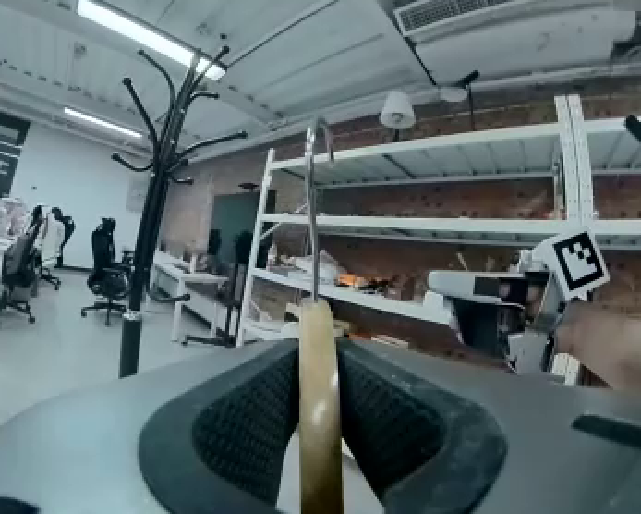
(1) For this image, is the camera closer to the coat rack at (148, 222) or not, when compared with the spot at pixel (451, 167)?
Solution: yes
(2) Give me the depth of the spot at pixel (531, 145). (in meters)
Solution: about 1.135 m
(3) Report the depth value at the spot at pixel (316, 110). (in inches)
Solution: about 119.3 in
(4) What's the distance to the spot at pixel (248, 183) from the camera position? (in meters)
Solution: about 2.779 m
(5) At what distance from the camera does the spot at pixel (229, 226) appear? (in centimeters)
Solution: about 281.9 cm
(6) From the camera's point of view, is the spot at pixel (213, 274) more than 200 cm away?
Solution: yes
